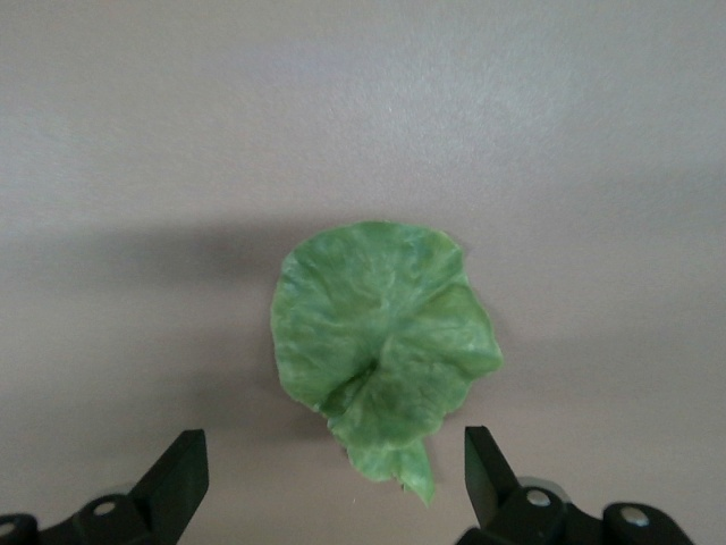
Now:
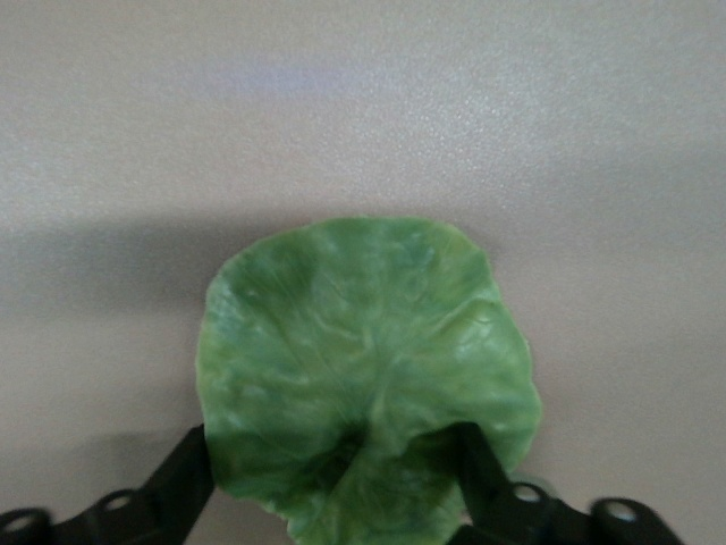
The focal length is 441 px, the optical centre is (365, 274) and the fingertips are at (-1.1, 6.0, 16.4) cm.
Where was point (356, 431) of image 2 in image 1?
[372, 359]
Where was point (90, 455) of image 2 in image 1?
[188, 372]
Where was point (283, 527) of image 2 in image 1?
[324, 423]
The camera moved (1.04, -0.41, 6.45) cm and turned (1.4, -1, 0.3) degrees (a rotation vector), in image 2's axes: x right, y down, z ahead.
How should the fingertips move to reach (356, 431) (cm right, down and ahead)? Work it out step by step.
In image 1: (372, 359)
Lens distortion: small
Corrected for the turn = (372, 359) rotated by (-1.4, 1, -0.3) degrees = (380, 370)
Shift in y = 370 - 431 = -61 px
Pixels from centre = 370 - 274 = 96 px
Depth = (focal length * move down - pixels from centre * move ahead) / shift = (441 * (-0.41) - 96 * 6.45) / (-61) = (-180.81 - 619.2) / (-61) = -800.01 / (-61) = 13.1 cm
Right of the camera = (x - centre x) * depth / focal length = (356 - 365) * 13.1 / 441 = -0.3 cm
Down from the camera = (y - centre y) * depth / focal length = (431 - 274) * 13.1 / 441 = 4.7 cm
From the fingertips = (right, down, depth) - fingertips = (-0.3, 4.7, 13.1) - (-1.1, 6.0, 16.4) = (0.8, -1.3, -3.3) cm
Would the fingertips close on that exact spot? maybe
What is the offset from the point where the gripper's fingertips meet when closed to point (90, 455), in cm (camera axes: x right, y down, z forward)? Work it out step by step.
In image 1: (188, 372)
Lens distortion: small
Corrected for the turn = (188, 372) rotated by (-1.4, 1, -0.3) degrees = (196, 384)
Shift in x = 196 - 90 = 106 px
Pixels from centre = 196 - 365 = -169 px
Depth = (focal length * move right - pixels from centre * move ahead) / shift = (441 * 1.04 - (-169) * 6.45) / 106 = (458.64 - (-1090.05)) / 106 = 1548.69 / 106 = 14.6 cm
Right of the camera ≈ -9.3 cm
Down from the camera ≈ 6.1 cm
From the fingertips = (right, down, depth) - fingertips = (-9.3, 6.1, 14.6) - (-1.1, 6.0, 16.4) = (-8.2, 0.1, -1.8) cm
Would the fingertips close on that exact spot? no
